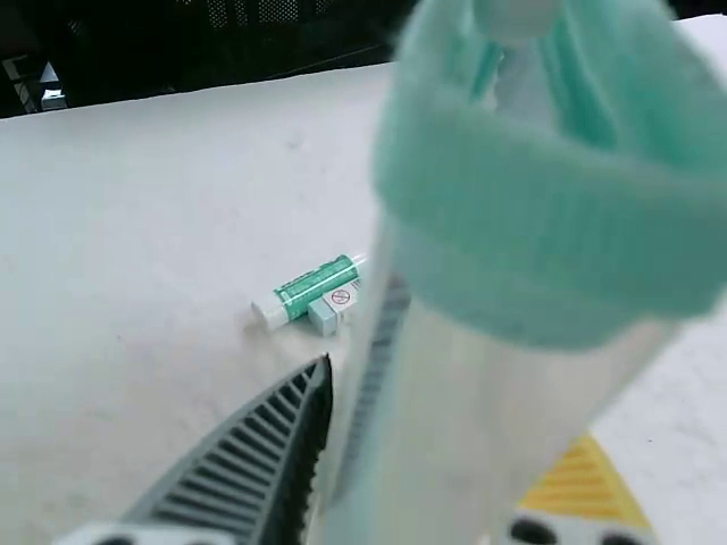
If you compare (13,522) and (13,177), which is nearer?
(13,522)

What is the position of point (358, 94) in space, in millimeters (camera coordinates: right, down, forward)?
(-4, -157, 459)

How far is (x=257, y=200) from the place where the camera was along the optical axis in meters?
0.36

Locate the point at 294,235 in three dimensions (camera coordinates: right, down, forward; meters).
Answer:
(-0.045, -0.023, 0.336)

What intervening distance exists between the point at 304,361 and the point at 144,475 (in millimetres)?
89

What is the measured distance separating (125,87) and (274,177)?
1.076 feet

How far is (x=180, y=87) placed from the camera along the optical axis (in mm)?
593

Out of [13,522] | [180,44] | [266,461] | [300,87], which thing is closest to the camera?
[266,461]

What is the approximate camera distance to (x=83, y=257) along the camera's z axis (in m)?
0.31

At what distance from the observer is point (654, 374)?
27.5 cm

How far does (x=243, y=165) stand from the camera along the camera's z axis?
0.38 meters

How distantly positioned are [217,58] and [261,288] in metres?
0.39

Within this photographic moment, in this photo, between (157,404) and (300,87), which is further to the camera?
(300,87)

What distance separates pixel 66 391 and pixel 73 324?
42mm

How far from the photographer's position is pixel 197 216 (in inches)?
13.57

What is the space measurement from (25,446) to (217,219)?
0.551 ft

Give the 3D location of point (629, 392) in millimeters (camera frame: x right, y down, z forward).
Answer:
(138, 63, 267)

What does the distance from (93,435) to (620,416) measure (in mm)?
255

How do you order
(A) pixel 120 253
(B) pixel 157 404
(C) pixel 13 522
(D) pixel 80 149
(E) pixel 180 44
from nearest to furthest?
(C) pixel 13 522 < (B) pixel 157 404 < (A) pixel 120 253 < (D) pixel 80 149 < (E) pixel 180 44

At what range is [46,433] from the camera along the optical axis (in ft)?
0.78

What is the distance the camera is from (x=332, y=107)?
0.44 m

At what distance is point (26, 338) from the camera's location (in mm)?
273

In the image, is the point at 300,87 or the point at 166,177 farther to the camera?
the point at 300,87
